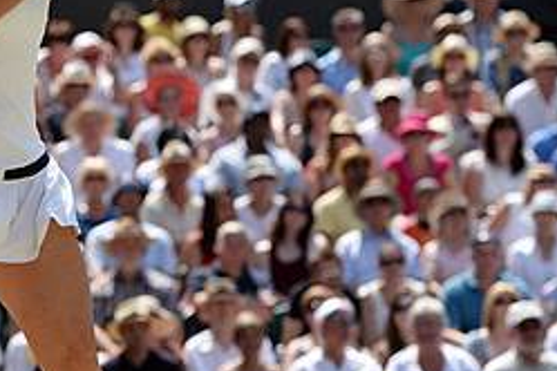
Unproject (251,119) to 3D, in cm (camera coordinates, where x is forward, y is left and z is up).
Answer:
(1725, 15, 38)

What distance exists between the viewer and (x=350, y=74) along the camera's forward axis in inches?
758

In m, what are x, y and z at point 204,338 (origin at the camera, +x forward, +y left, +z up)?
(14.91, 0.37, -0.76)

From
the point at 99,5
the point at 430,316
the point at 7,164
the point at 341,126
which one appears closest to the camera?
the point at 7,164

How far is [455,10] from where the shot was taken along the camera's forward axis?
21760mm

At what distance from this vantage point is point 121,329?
14.5m

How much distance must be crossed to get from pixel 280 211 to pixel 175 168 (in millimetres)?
749

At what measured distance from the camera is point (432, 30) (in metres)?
20.0

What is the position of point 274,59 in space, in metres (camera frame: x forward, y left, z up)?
(18.75, 0.03, 0.79)

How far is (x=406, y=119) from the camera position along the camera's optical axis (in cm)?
1769

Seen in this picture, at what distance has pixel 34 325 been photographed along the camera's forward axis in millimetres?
7391

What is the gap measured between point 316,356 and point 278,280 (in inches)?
63.0

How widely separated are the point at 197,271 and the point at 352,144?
4.70 feet

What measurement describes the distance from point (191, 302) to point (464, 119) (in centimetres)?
302

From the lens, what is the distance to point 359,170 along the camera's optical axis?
54.7ft

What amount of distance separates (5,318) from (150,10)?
5.64 meters

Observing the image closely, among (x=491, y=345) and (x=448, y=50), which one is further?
(x=448, y=50)

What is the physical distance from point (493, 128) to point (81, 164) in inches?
94.6

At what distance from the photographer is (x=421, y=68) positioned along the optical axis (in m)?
18.9

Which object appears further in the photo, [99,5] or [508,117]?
[99,5]

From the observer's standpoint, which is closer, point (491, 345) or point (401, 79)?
point (491, 345)

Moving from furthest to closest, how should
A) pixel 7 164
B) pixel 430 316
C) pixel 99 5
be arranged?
pixel 99 5 → pixel 430 316 → pixel 7 164

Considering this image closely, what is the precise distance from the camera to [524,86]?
18.9m
